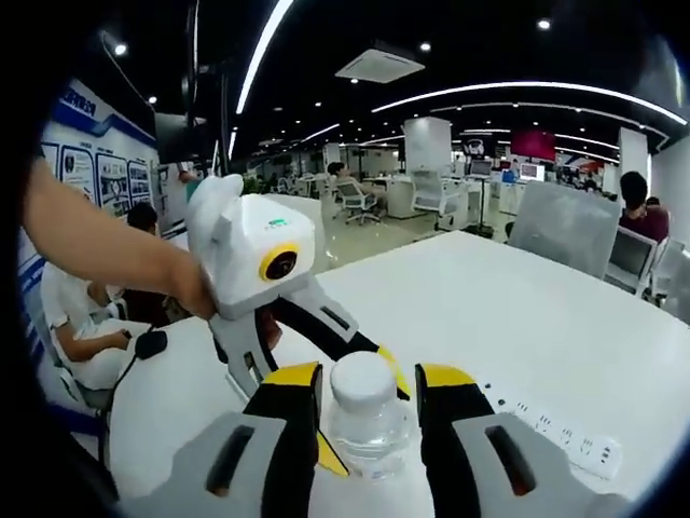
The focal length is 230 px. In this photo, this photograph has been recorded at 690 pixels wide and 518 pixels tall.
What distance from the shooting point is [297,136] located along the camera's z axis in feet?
15.65

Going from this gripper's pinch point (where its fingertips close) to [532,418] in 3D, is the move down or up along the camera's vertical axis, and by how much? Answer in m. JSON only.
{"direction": "down", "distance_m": 0.147}

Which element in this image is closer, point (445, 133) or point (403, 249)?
point (403, 249)

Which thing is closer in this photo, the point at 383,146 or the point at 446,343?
the point at 446,343

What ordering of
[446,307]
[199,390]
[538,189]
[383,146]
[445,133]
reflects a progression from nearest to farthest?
[199,390], [446,307], [538,189], [445,133], [383,146]

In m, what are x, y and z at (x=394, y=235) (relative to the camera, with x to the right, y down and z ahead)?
(0.407, -0.395, 3.285)

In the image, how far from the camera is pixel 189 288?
5.04 inches

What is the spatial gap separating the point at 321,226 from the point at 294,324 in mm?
1978

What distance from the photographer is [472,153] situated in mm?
2977

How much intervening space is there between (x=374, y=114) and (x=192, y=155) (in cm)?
477.1

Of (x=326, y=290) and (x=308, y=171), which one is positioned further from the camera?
(x=308, y=171)

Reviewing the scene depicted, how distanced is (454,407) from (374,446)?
2.96 inches

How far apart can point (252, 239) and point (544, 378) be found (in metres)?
0.40

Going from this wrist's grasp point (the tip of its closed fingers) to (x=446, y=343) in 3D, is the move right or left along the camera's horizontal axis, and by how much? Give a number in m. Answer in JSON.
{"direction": "right", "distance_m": 0.123}

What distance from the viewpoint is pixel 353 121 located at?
4768 mm

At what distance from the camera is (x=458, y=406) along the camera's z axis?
0.224 feet

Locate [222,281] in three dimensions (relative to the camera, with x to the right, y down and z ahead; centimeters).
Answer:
(-7.7, 1.0, 10.5)

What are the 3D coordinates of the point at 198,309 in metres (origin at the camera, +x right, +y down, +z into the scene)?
(-0.123, 0.034, 0.132)

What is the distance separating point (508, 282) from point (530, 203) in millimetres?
507

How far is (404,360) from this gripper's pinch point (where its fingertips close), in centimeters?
22.2

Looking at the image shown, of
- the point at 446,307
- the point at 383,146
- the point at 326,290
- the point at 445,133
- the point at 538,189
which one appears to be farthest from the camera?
the point at 383,146

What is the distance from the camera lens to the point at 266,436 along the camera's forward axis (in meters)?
0.05

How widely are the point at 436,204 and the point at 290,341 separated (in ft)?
8.86

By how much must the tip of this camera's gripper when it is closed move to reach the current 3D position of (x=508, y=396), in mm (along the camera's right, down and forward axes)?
(184, 128, 100)

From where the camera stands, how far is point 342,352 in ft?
0.52

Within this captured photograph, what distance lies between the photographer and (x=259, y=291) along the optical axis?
0.12m

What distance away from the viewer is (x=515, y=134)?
7.311ft
